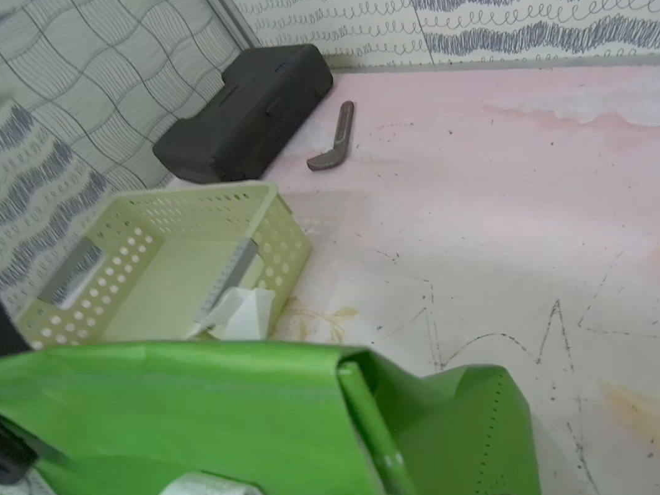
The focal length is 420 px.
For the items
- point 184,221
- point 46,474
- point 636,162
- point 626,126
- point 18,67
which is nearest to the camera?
point 46,474

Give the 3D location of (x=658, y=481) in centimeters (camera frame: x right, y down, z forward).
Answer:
(18.2, 12.2, 19.2)

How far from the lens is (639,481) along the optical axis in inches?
7.73

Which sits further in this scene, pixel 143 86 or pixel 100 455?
pixel 143 86

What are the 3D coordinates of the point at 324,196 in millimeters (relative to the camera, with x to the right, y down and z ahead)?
(-1, -57, 523)

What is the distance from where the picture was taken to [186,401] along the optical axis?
10.1 centimetres

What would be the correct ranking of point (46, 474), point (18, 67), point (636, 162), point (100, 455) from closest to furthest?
point (100, 455), point (46, 474), point (636, 162), point (18, 67)

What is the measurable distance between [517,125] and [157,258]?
49.3cm

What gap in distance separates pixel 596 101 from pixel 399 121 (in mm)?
232

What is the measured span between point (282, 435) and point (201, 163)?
1.795 ft

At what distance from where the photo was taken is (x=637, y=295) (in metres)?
0.254

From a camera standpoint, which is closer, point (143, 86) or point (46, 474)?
point (46, 474)

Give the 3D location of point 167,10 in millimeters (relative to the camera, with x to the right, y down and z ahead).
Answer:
(-250, -356, 781)

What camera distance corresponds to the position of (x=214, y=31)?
0.831 metres

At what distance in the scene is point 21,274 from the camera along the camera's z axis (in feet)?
2.334

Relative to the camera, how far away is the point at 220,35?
84.0 cm

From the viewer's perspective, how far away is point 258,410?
3.40 inches

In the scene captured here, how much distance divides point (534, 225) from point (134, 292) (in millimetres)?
508

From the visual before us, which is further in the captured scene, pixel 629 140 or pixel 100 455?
pixel 629 140

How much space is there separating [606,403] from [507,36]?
42.9 centimetres

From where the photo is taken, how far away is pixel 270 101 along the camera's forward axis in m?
0.610

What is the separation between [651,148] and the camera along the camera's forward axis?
1.031 feet

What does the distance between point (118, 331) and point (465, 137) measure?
1.544 ft
